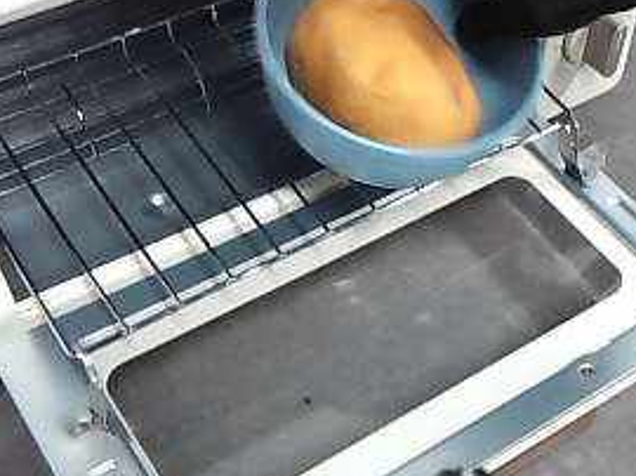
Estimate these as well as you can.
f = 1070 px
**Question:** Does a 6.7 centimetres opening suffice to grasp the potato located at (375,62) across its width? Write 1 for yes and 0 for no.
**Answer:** 0

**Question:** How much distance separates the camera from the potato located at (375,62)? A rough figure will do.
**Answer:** 44 centimetres

